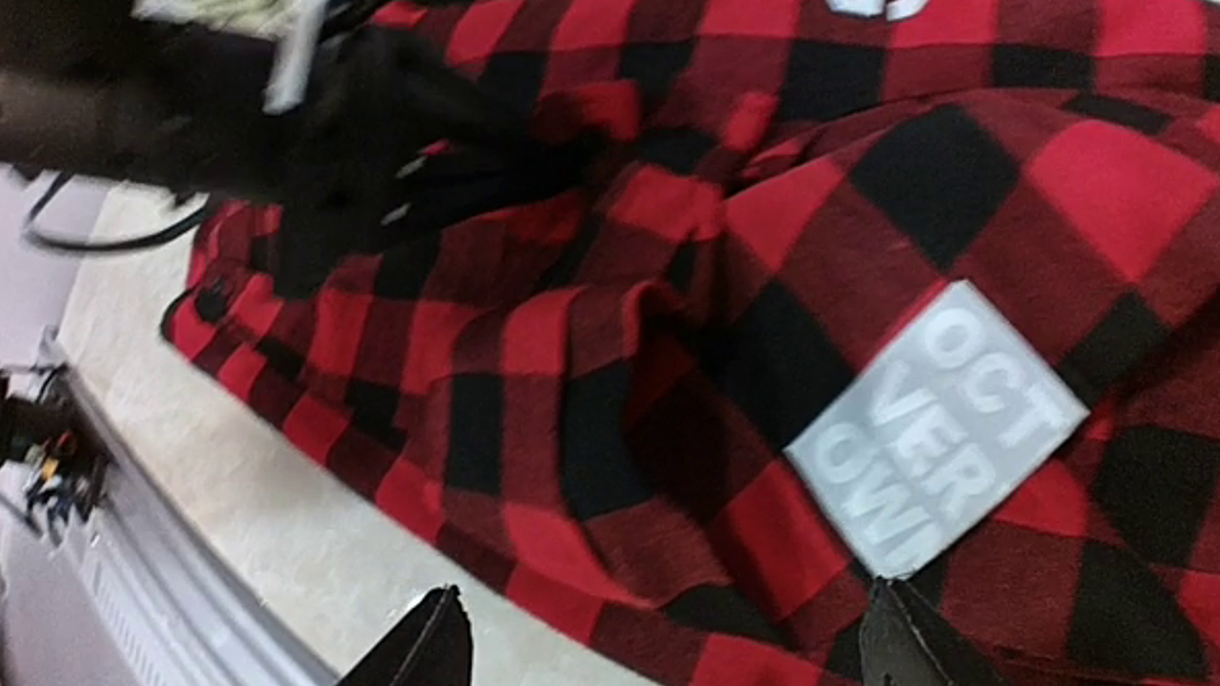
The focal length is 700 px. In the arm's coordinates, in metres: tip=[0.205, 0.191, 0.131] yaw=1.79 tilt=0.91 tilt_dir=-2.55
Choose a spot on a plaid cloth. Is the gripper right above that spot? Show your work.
Plaid cloth: at (565, 384)
Where the gripper would land: (828, 575)
Gap right in the picture: about -0.057 m
Gap up in the picture: about 0.055 m
Picture right, in the arm's axes = (cos(yaw), sin(yaw)) = (cos(1.79), sin(1.79)) = (-0.217, 0.976)
Picture up, in the arm's axes = (-sin(yaw), cos(yaw)) = (-0.976, -0.217)
Move = gap right * picture right + gap up * picture up = -0.057 * (-0.217, 0.976) + 0.055 * (-0.976, -0.217) = (-0.041, -0.068) m
New position = tip + move = (0.205, 0.191) + (-0.041, -0.068) = (0.164, 0.123) m
Distance to move = sqrt((-0.041)^2 + (-0.068)^2) = 0.079 m
Lined up (within 0.02 m)? 0.079 >= 0.02, so no
